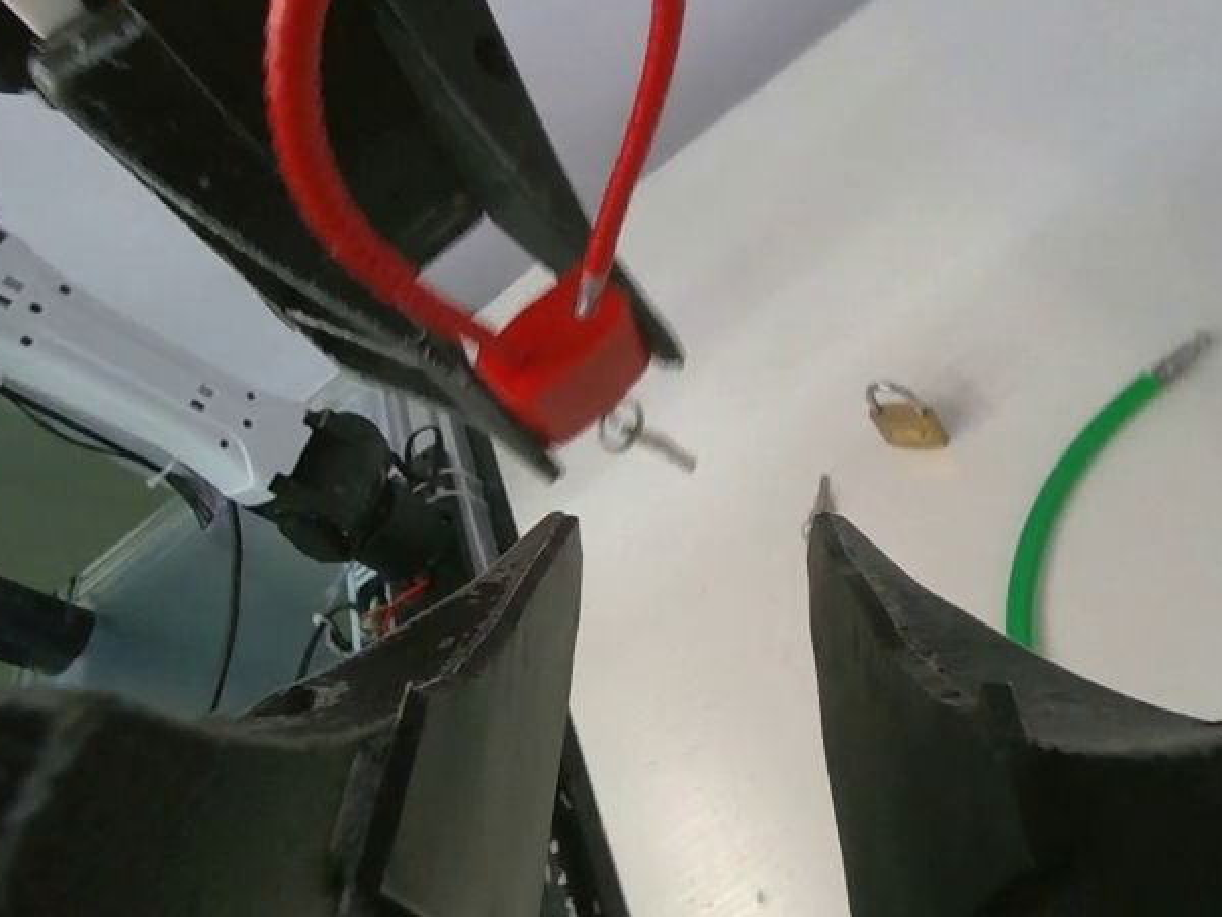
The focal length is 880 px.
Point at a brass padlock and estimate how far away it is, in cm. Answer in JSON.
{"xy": [909, 426], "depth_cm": 48.7}
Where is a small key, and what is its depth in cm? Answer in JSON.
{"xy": [618, 440], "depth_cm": 63.5}
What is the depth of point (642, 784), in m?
0.479
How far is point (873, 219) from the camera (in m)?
0.623
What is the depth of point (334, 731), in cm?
6.2
